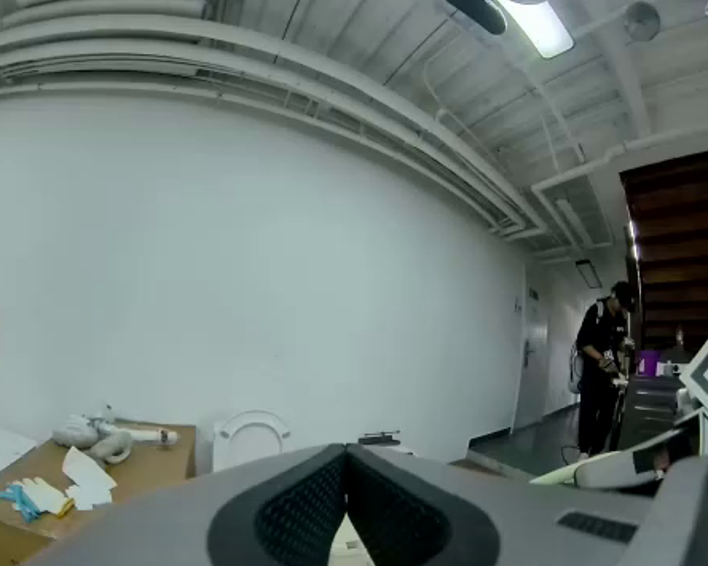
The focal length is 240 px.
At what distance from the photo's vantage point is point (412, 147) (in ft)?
5.803

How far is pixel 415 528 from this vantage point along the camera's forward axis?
51mm

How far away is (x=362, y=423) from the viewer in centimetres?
134.9

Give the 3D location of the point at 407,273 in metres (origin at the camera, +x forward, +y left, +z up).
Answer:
(1.749, -0.386, 0.074)

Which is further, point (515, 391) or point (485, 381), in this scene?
point (515, 391)

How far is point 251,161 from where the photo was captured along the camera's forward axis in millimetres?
1325

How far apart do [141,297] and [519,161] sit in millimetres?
2842

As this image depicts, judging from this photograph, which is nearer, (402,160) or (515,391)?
(402,160)

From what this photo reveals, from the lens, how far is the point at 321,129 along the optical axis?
162.5 cm

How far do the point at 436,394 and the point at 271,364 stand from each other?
128.8 cm

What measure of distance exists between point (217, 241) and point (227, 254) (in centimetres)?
8.5

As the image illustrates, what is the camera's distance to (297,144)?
1505mm

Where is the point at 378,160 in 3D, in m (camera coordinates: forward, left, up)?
(1.840, -0.196, 0.962)

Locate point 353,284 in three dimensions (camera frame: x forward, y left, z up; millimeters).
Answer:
(1502, 4, -8)

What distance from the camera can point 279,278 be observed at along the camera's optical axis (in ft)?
4.201

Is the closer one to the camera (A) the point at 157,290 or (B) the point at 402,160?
(A) the point at 157,290

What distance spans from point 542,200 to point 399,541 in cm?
263.2

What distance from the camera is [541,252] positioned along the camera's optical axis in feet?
9.839

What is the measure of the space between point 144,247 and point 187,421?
0.891 m

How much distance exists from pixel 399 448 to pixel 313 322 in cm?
97.1

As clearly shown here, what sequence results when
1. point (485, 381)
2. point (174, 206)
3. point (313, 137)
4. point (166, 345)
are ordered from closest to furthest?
point (166, 345), point (174, 206), point (313, 137), point (485, 381)

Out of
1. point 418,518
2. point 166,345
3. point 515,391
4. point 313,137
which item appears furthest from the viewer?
point 515,391

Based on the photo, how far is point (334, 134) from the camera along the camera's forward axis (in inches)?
65.87
